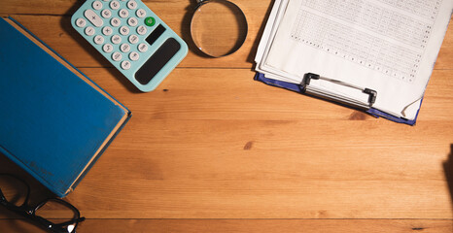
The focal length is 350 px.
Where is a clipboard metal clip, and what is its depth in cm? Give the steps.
Pixel: (337, 97)
Edge pixels: (301, 83), (375, 101)
Size in pixels = √((375 - 301)² + (101 - 83)²) = 76 px
Physical size ≈ 10.5 cm
Distance = focal length · physical size / size in pixels = 350 · 10.5 / 76 = 48.4 cm
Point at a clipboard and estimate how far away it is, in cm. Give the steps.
Pixel: (302, 90)
Edge pixels: (256, 77), (413, 123)
Size in pixels = √((413 - 256)² + (123 - 77)²) = 164 px
Physical size ≈ 23.0 cm
Distance = focal length · physical size / size in pixels = 350 · 23.0 / 164 = 49.1 cm
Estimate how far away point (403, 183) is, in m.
0.494
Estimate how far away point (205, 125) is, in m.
0.490
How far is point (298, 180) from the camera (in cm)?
49.0
